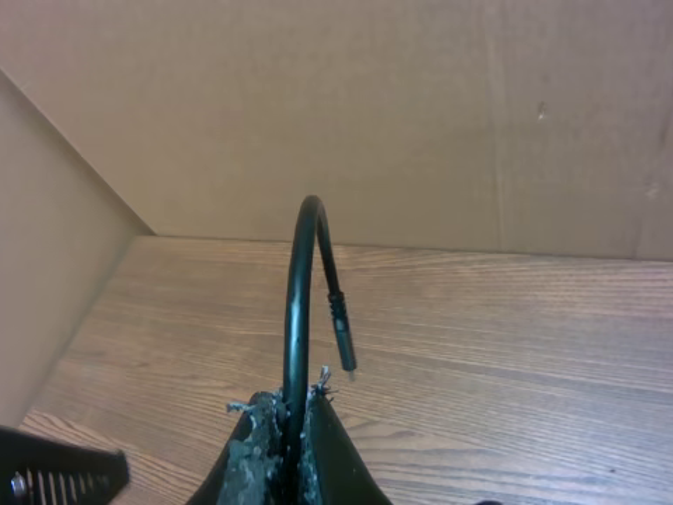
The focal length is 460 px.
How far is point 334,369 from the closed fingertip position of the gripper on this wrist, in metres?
0.529

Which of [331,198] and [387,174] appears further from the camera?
[331,198]

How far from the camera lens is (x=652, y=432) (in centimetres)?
45.8

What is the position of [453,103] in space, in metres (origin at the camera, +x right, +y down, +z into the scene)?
(0.114, -0.147, 0.454)

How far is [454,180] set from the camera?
54.1 cm

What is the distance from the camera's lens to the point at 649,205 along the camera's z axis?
494 millimetres

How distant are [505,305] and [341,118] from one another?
0.306 m

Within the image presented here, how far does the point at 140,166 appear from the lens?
2.368ft

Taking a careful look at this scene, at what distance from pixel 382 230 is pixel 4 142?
62.0cm

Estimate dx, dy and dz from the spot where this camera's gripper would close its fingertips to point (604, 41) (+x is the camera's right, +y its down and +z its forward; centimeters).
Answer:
(21.7, -20.0, 27.5)

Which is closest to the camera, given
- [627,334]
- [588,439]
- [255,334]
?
[588,439]

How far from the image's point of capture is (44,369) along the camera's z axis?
79.0 cm

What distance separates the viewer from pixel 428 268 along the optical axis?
25.70 inches

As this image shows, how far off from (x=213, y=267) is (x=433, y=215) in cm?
41.0

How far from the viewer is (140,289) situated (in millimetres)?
842

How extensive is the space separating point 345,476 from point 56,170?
0.889m

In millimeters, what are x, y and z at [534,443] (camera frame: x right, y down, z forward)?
(204, 198, 484)

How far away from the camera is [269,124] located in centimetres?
55.2

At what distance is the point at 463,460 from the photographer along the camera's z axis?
0.496m

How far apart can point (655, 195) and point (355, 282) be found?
0.370m

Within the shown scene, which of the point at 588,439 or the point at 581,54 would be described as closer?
the point at 581,54

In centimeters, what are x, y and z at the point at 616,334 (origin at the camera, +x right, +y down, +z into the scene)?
(30.5, 9.0, 52.0)

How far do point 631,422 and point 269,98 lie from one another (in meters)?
0.505

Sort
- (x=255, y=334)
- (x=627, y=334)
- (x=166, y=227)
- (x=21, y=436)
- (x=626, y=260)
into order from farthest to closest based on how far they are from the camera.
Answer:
(x=166, y=227)
(x=255, y=334)
(x=626, y=260)
(x=627, y=334)
(x=21, y=436)

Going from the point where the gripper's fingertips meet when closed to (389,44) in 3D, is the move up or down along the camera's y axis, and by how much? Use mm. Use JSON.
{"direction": "up", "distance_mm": 225}

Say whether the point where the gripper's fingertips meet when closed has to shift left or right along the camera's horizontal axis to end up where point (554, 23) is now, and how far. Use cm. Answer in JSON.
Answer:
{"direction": "right", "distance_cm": 17.8}

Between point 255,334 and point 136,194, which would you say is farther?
point 136,194
